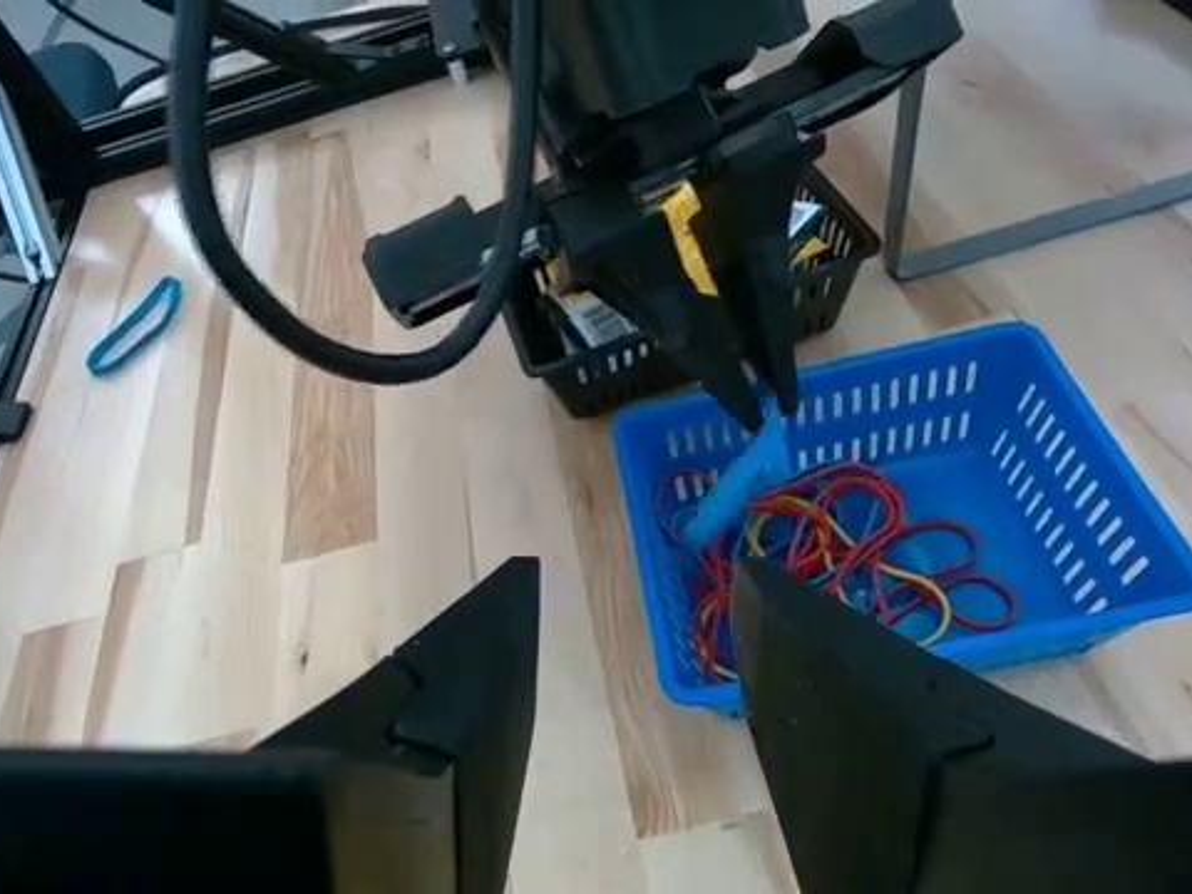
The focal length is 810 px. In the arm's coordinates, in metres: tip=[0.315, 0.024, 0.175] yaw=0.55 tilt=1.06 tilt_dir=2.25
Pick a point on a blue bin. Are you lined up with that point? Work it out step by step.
Blue bin: pixel (959, 410)
Spot straight below the gripper: (729, 882)
Error right in the image ≈ 0.110 m
Error up in the image ≈ 0.152 m
Image right, in the arm's axes = (cos(yaw), sin(yaw)) = (cos(0.55), sin(0.55)) = (0.853, 0.523)
Image up, in the arm's axes = (-sin(yaw), cos(yaw)) = (-0.523, 0.853)
Move = error right × image right + error up × image up = 0.110 × (0.853, 0.523) + 0.152 × (-0.523, 0.853) = (0.014, 0.187) m
Target = tip + move = (0.315, 0.024) + (0.014, 0.187) = (0.329, 0.211) m
Length of the move = √(0.014² + 0.187²) = 0.188 m
Lined up (within 0.02 m)? 0.188 ≥ 0.02, so no
